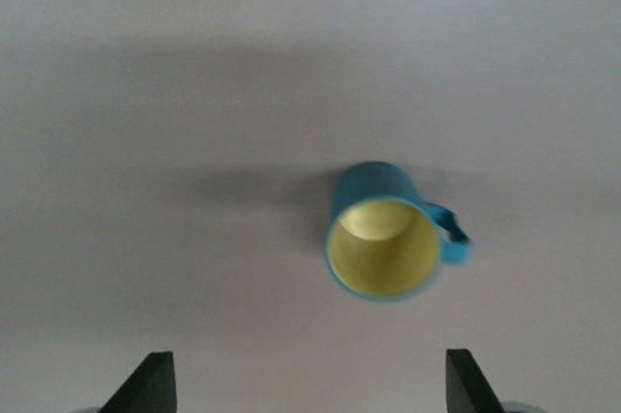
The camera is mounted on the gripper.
Measured only along the gripper's pointing direction, how far away from the fingertips is the cup?
Answer:
about 23.5 centimetres
For the next grasp on the cup, shift left or shift right?
Answer:
right
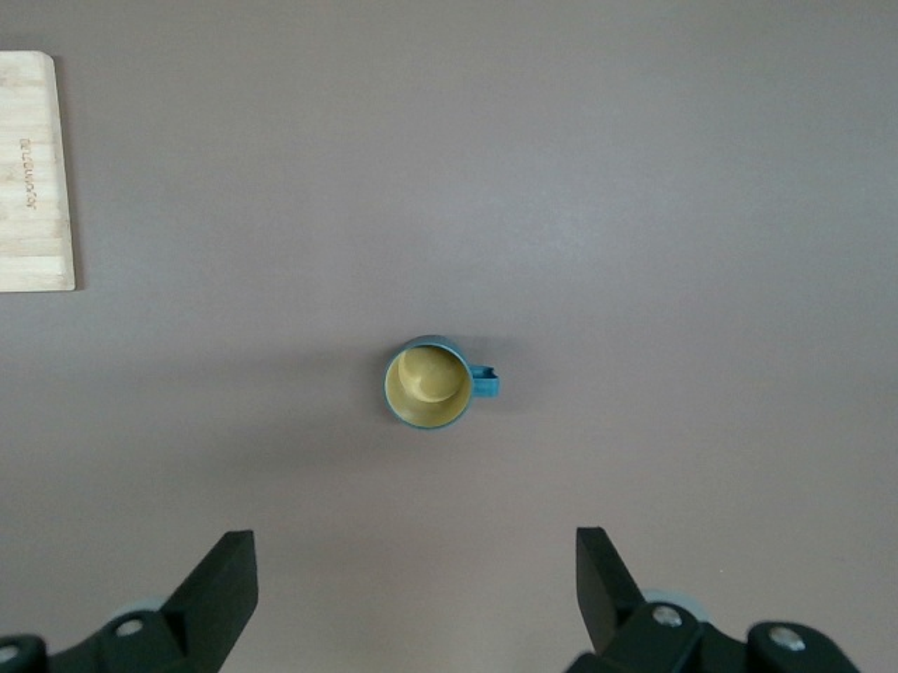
Measured only along the gripper's pointing direction, how far away from the fingertips is the cup?
Answer:
about 41.2 centimetres
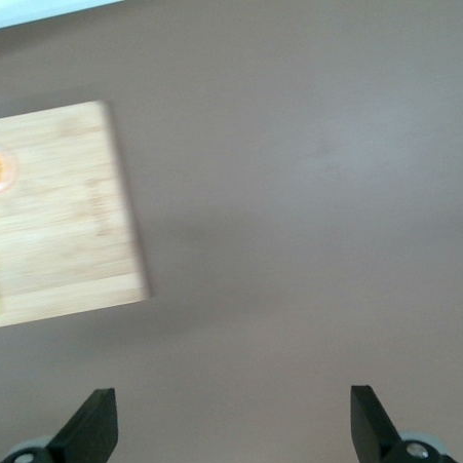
Measured only along the gripper's pointing direction, how far away from the fingertips is the cutting board at pixel (58, 233)?
Answer:
about 30.9 centimetres
